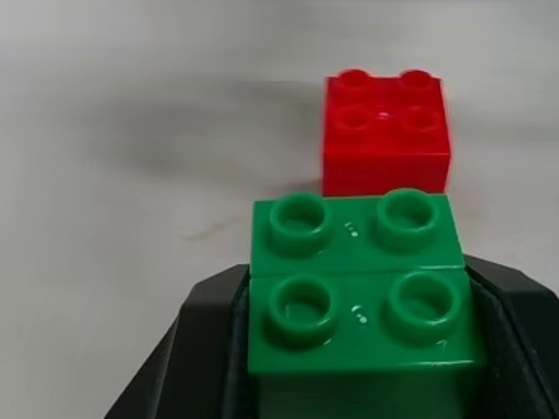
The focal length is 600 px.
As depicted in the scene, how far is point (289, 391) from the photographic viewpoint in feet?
0.251

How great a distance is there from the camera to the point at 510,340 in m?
0.067

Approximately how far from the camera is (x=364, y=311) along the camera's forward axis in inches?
3.09

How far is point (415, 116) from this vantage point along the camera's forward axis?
0.151 metres

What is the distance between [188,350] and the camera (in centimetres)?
6.7

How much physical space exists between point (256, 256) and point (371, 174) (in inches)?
2.65

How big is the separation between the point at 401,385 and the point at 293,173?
4.57 inches

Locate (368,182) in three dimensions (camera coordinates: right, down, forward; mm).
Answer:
(22, -7, 148)

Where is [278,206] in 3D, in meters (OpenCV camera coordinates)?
(0.000, 0.000, 0.088)

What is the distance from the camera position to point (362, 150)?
0.143 m

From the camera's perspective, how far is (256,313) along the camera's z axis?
0.261 feet

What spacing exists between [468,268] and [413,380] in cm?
2.0

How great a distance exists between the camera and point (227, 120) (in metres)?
0.205

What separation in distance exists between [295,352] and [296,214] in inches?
0.91

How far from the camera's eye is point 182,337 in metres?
0.069

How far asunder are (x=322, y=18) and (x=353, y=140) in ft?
0.386

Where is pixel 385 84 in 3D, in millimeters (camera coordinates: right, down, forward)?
(29, -33, 161)

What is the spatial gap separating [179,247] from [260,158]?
0.139 ft
